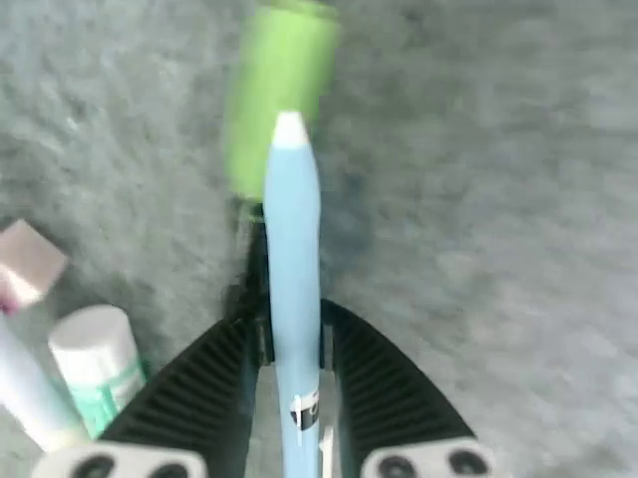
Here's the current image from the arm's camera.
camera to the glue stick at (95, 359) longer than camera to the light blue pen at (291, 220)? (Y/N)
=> Y
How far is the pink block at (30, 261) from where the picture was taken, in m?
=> That's 0.11m.
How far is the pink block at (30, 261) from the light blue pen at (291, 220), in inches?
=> Looks like 3in.
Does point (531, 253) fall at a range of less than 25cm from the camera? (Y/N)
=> Y
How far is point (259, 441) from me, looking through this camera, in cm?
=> It's about 16cm away.
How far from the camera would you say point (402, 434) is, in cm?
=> It's about 8cm away.
